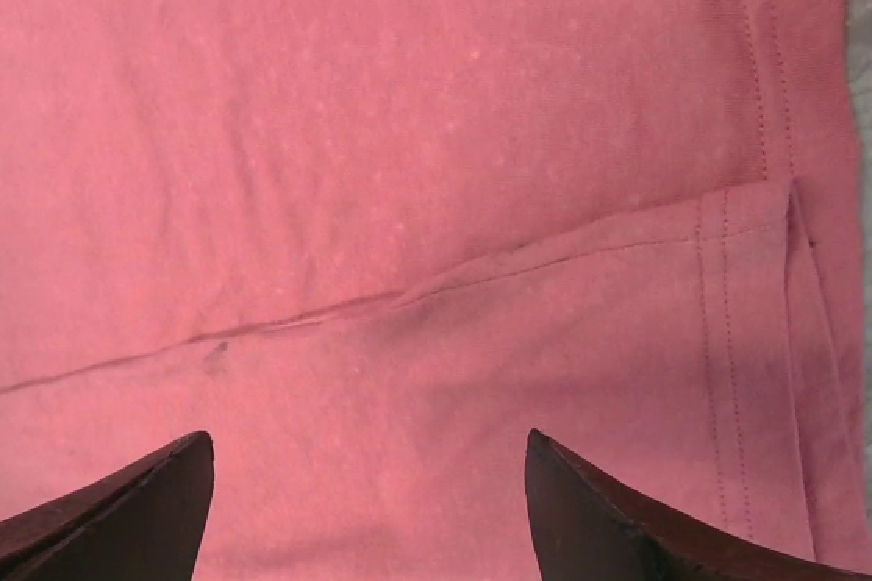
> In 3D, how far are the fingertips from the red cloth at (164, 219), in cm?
13.0 centimeters
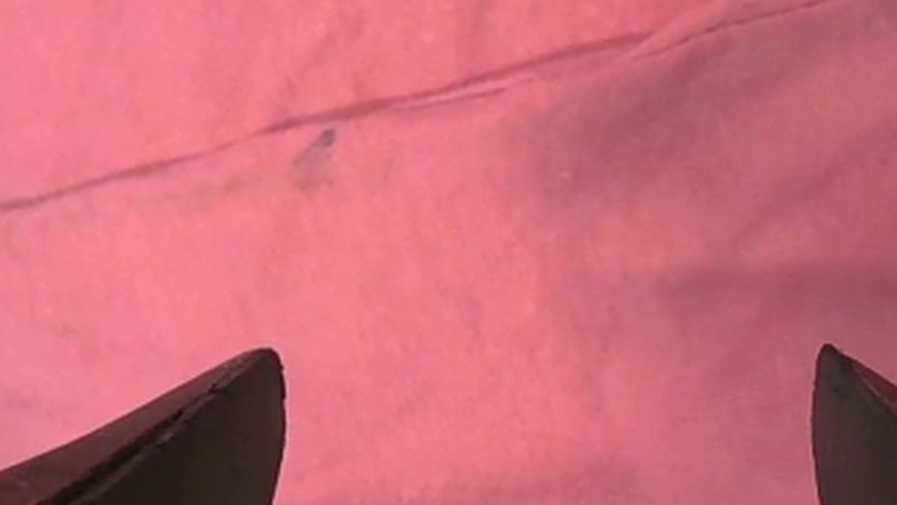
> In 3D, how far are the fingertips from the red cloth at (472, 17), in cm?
8.3 centimeters
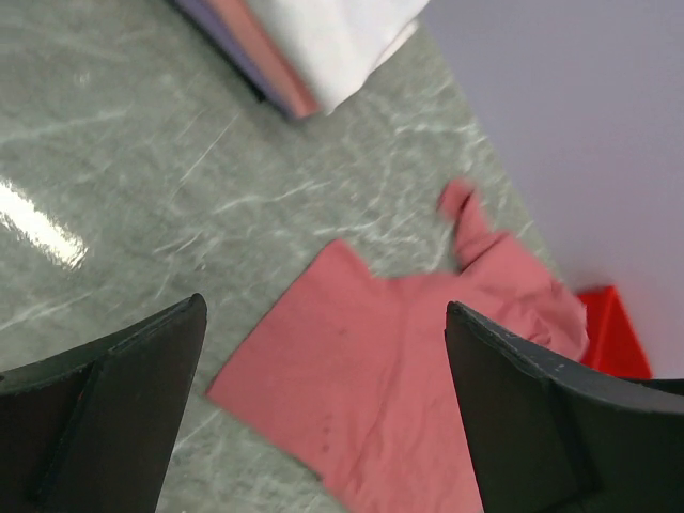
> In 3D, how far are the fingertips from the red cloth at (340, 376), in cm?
27.9 centimeters
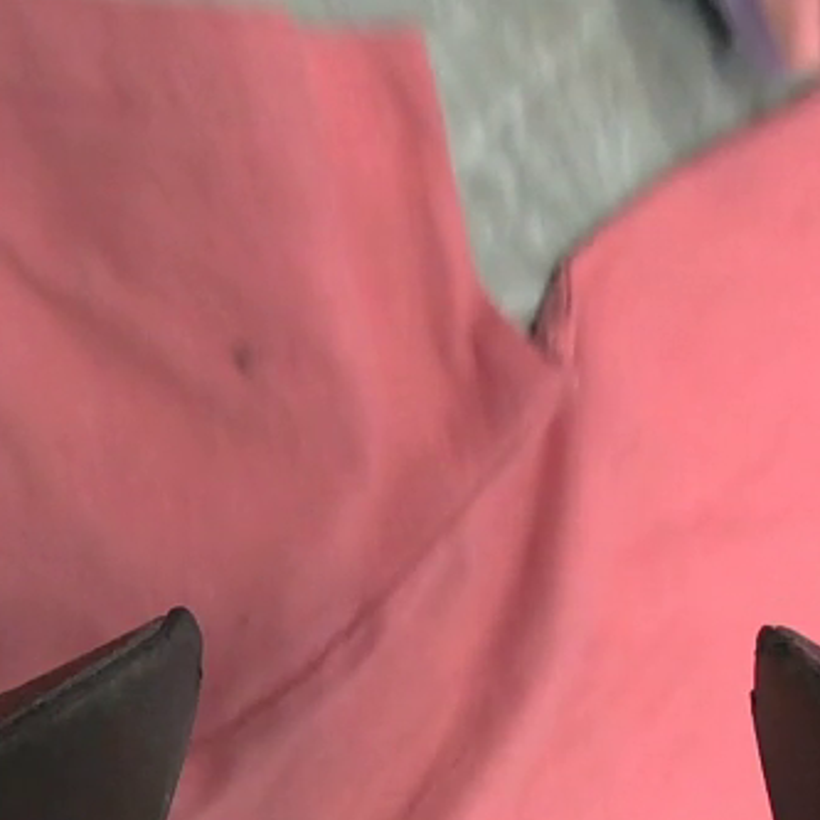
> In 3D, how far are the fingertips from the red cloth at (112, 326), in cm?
11.3 centimeters
